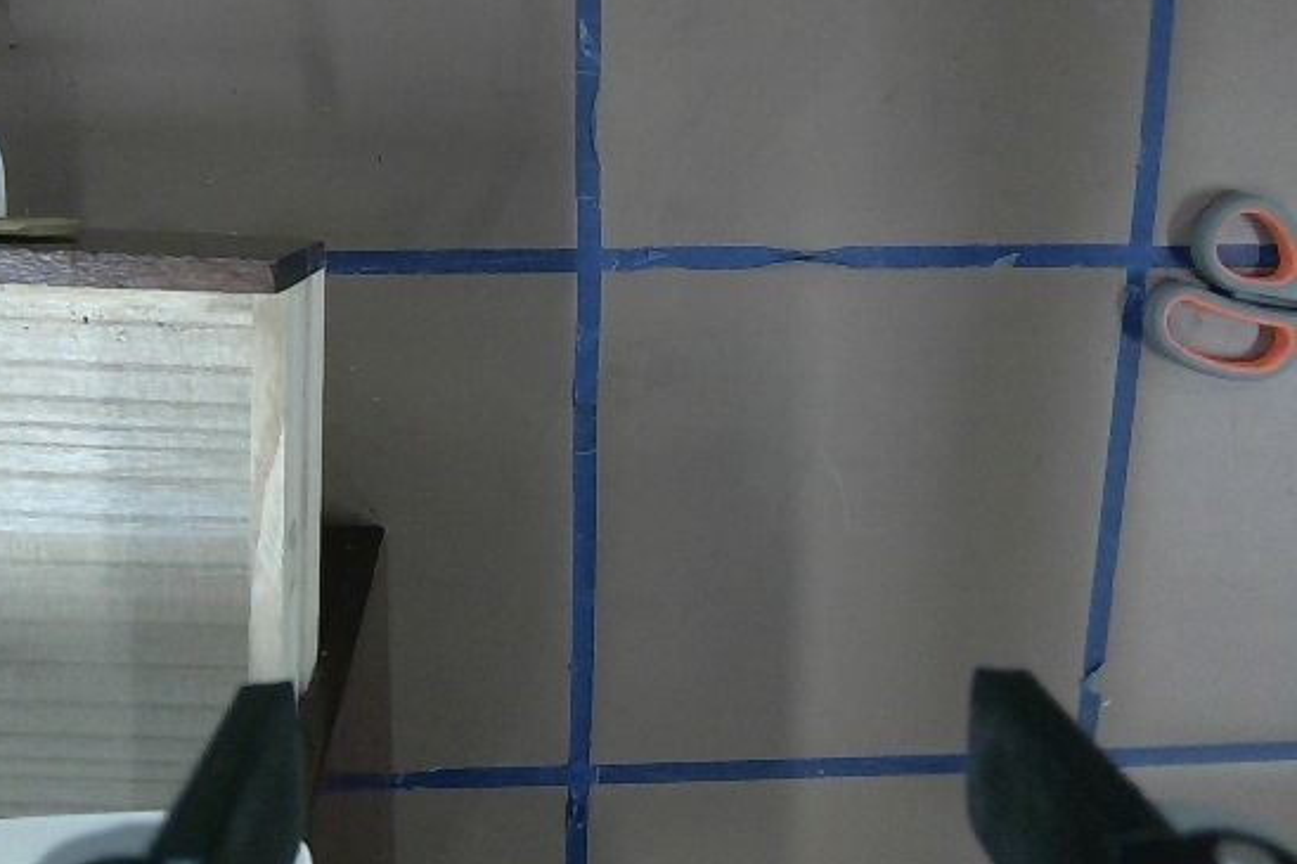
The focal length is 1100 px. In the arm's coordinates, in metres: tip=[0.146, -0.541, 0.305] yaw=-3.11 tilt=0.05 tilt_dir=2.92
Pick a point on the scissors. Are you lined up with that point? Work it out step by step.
Scissors: pixel (1257, 301)
Going straight down, the gripper lands at: (539, 350)
Offset right in the image ~ 0.314 m
Offset up in the image ~ 0.012 m
Image right, in the arm's axes = (cos(yaw), sin(yaw)) = (cos(-3.11), sin(-3.11)) = (-1.000, -0.032)
Image up, in the arm's axes = (-sin(yaw), cos(yaw)) = (0.032, -1.000)
Move = offset right * image right + offset up * image up = 0.314 * (-1.000, -0.032) + 0.012 * (0.032, -1.000) = (-0.314, -0.022) m
New position = tip + move = (0.146, -0.541) + (-0.314, -0.022) = (-0.168, -0.563) m
Length of the move = sqrt((-0.314)**2 + (-0.022)**2) = 0.315 m
Lined up (within 0.02 m)? 0.315 >= 0.02, so no
